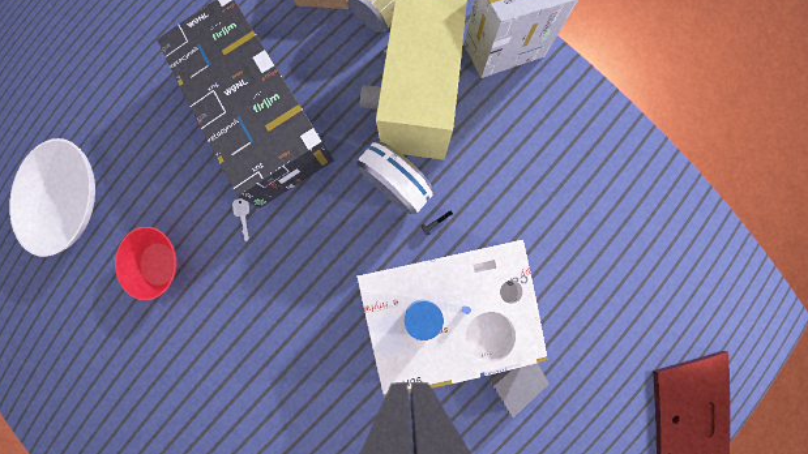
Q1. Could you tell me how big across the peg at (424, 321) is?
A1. 1.4 inches.

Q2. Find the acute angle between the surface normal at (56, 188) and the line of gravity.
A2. 2°.

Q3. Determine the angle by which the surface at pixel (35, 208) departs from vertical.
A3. 53°.

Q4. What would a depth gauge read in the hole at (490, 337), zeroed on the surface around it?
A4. 0.7 inches.

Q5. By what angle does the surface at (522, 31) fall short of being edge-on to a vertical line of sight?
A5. 0°.

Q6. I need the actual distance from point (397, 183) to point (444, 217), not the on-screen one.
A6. 3.7 inches.

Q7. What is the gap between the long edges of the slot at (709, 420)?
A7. 0.7 inches.

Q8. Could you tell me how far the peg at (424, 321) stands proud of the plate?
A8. 1.5 inches.

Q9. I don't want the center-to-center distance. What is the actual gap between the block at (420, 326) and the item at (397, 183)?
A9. 2.1 inches.

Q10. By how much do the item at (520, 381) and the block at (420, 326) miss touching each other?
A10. 0.2 inches.

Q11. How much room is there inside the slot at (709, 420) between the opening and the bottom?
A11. 0.2 inches.

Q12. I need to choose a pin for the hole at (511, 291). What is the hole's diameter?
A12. 0.9 inches.

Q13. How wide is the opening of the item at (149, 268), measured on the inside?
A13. 3.3 inches.

